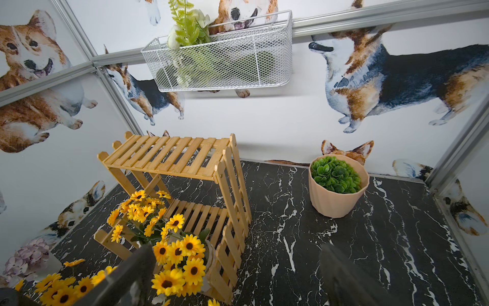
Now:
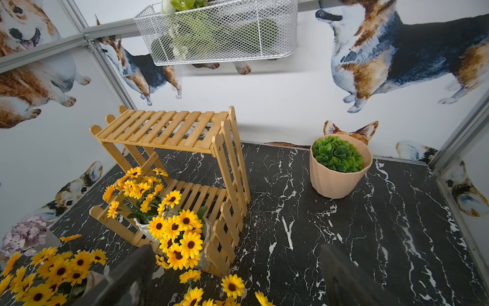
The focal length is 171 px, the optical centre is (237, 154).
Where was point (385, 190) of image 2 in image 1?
[384, 209]
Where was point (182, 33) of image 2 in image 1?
[185, 64]
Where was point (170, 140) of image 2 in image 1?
[174, 167]
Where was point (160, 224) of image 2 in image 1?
[163, 249]
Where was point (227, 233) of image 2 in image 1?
[229, 256]
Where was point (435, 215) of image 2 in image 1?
[434, 234]
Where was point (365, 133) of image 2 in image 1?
[362, 152]
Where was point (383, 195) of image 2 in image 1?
[382, 213]
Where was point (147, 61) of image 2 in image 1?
[151, 85]
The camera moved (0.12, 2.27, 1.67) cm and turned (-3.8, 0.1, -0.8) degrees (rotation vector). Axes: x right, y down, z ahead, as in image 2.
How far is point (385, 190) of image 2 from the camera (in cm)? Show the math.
In image 1: (384, 209)
Lens distortion: small
Corrected for the turn = (384, 209) rotated by (3.8, -0.1, 0.8) degrees = (380, 199)
Shift in y = 199 - 190 = 9 px, too small to triangulate
Depth by eye ≈ 46.9 cm
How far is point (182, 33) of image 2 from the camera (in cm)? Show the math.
In image 1: (185, 64)
Lens distortion: small, but non-square pixels can throw off triangulation
Depth by eye ≈ 41.6 cm
